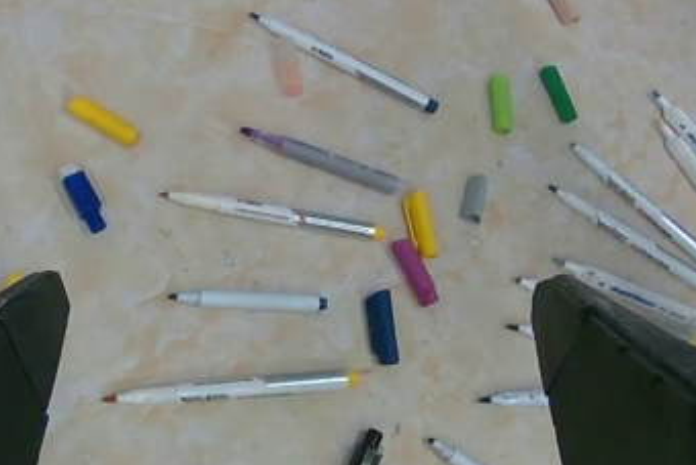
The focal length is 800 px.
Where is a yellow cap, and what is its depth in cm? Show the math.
Pixel: (84, 109)
Opposite edges: (70, 100), (138, 141)
Size in the image = √((138 - 70)² + (141 - 100)²) = 79 px
True size ≈ 4.5 cm
Distance = focal length · true size / size in the image = 800 · 4.5 / 79 = 45.6 cm
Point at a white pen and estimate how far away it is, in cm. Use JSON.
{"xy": [457, 459], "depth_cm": 43.3}
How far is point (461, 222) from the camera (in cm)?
50.1
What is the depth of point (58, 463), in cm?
38.3
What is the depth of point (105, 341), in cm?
41.2
